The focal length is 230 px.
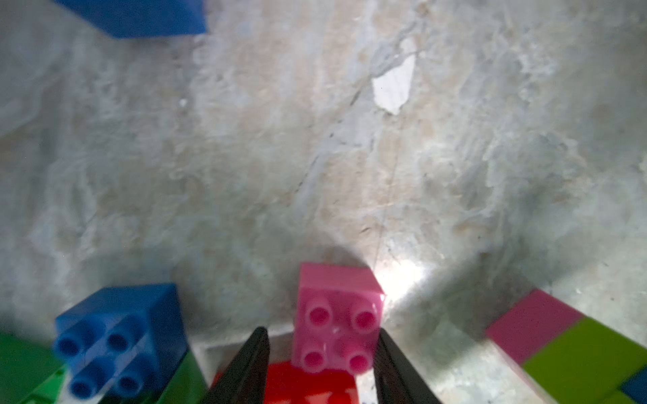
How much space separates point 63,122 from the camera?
3.34 inches

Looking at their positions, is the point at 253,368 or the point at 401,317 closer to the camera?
the point at 253,368

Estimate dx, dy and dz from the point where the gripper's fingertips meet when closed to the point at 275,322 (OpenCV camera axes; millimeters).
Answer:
(-20, -1, 8)

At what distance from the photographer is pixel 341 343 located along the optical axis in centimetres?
8.2

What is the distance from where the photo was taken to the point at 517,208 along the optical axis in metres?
0.10

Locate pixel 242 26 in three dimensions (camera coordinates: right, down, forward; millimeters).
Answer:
(-28, -61, 82)

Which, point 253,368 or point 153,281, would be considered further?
point 153,281

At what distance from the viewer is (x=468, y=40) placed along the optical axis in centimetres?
8.6

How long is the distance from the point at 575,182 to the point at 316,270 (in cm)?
11.7

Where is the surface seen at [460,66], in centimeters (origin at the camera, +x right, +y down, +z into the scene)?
(5.5, -5.1, 8.7)

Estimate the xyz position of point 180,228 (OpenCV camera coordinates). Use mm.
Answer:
(-58, 9, 94)

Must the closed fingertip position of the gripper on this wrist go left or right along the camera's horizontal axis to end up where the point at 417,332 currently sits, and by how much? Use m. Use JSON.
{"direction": "right", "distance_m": 0.047}

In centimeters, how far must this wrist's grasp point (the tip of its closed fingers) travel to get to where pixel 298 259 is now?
3.0

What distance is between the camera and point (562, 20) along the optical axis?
0.282 feet

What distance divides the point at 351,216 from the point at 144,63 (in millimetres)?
95

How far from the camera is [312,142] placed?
0.09m

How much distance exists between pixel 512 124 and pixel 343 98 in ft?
0.23

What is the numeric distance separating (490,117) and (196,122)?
116 mm

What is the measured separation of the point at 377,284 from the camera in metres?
0.09

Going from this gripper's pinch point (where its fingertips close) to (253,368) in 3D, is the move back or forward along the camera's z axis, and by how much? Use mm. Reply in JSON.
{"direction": "back", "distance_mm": 22}

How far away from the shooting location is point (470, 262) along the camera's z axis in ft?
0.34

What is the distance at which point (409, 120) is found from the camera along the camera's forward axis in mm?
90

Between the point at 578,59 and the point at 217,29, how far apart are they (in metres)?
0.14
